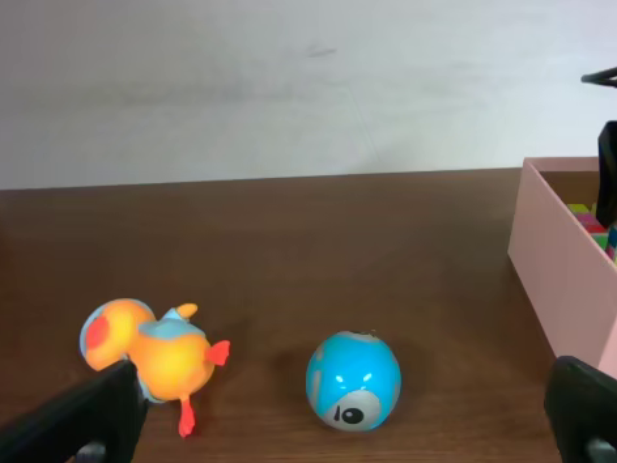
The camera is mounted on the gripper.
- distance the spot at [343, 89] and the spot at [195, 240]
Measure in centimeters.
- Close to 27.0 centimeters.
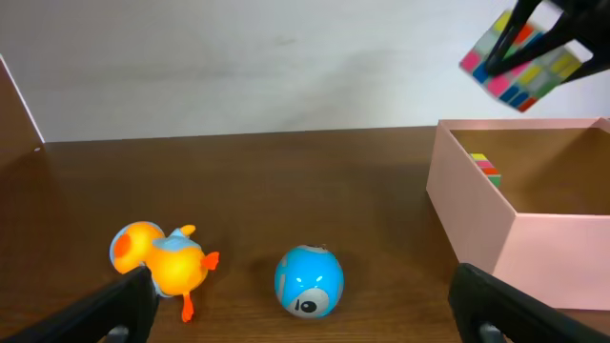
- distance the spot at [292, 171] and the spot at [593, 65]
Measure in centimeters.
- Close to 36.1 centimeters.
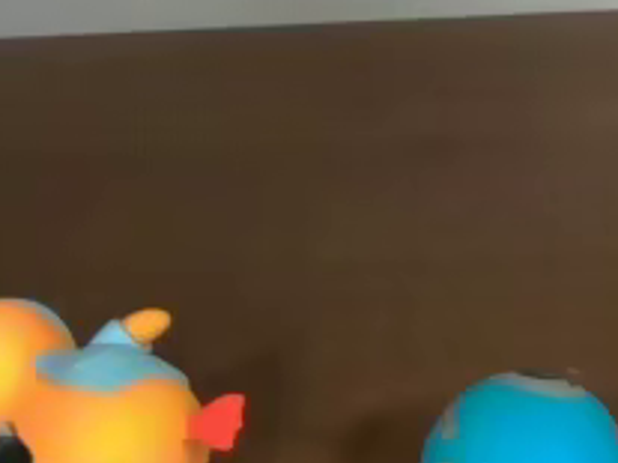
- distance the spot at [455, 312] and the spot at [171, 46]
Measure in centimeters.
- Close to 32.7 centimeters.
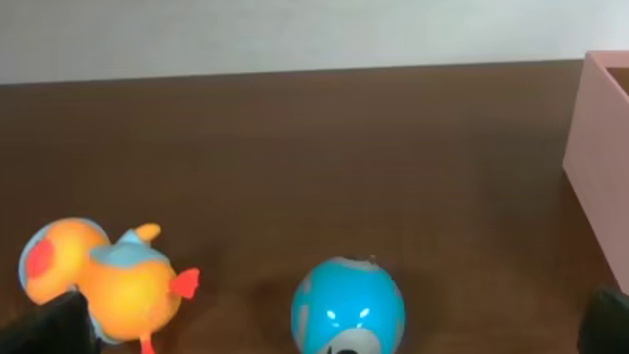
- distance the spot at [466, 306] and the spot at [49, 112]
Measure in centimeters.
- Close to 48.7 centimeters.
